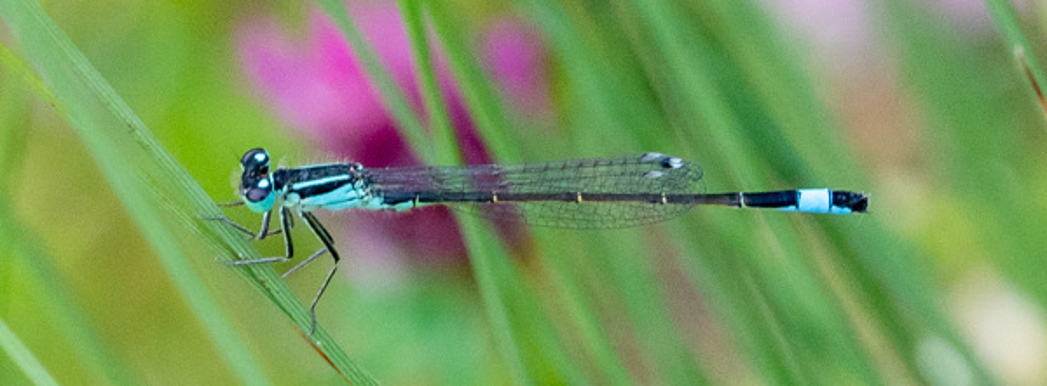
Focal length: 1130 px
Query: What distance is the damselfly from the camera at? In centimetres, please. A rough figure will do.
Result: About 6 cm.
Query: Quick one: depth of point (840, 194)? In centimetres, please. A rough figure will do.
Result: Point (840, 194) sits about 5 cm away.
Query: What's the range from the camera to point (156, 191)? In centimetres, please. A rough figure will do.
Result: 4 cm, roughly.
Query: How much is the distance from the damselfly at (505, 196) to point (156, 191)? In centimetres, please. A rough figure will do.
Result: Estimated: 2 cm.
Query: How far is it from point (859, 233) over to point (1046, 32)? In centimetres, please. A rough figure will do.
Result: 3 cm or so.
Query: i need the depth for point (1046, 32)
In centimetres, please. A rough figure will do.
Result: 6 cm.
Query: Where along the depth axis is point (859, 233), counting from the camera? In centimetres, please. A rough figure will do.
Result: Estimated at 5 cm.
